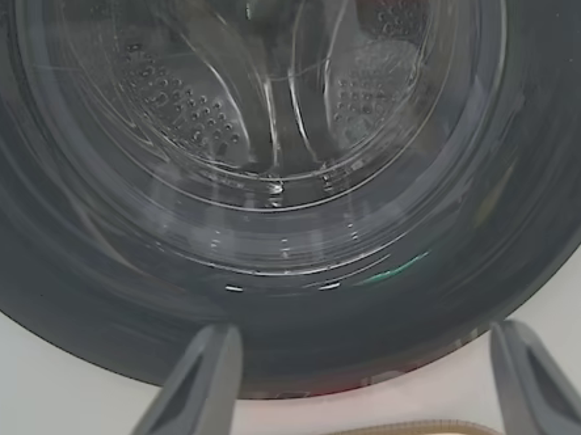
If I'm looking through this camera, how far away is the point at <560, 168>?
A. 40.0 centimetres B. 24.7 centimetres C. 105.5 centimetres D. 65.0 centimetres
A
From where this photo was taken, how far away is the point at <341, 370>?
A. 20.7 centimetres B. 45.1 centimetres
B
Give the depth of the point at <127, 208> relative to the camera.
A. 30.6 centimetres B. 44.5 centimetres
B
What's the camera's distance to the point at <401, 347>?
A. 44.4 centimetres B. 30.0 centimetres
A
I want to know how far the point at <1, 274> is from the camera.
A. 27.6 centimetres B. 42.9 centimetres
B
